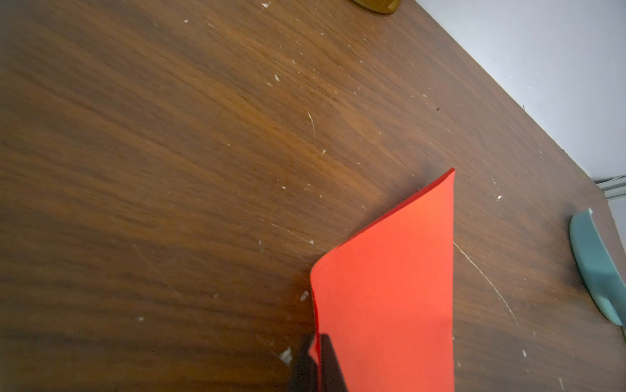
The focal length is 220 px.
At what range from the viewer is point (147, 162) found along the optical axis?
0.088 metres

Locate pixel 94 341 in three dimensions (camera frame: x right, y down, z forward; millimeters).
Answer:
(-68, 37, 68)

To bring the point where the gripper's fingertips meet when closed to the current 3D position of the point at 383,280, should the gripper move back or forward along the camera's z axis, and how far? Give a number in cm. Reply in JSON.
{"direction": "forward", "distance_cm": 2.8}

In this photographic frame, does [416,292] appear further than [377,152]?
No

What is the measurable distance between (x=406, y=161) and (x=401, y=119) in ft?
0.121

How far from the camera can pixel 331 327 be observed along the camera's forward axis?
10.1cm

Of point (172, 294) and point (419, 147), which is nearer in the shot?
point (172, 294)

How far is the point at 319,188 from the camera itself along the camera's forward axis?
0.123 metres

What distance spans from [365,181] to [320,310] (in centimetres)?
7.9

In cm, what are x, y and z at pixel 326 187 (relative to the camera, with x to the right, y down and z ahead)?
(0.7, -1.3, 12.5)

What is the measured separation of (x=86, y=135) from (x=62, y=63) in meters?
0.029

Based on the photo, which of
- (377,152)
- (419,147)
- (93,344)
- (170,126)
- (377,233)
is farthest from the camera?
(419,147)

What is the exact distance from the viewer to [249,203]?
10.2 centimetres

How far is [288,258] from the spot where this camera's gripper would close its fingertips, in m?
0.034

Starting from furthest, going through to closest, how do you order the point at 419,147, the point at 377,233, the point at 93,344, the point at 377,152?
the point at 419,147 > the point at 377,152 > the point at 377,233 > the point at 93,344

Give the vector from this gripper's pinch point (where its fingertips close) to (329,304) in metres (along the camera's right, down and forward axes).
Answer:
(0.007, -0.010, 0.008)

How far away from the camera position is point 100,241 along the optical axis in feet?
0.246

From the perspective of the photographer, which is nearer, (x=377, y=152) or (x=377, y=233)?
(x=377, y=233)

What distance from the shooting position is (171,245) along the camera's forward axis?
3.30 inches

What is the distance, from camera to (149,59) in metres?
0.099

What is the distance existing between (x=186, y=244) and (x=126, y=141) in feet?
0.146

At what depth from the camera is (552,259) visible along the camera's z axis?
243 millimetres

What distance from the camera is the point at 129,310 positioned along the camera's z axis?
74mm

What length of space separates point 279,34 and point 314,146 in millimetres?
75

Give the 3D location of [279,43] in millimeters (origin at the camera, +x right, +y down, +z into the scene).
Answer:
(-21, -100, 139)

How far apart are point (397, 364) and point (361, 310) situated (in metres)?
0.034

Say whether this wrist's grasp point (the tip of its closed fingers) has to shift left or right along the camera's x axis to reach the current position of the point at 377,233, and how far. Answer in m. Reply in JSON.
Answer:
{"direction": "right", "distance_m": 0.037}
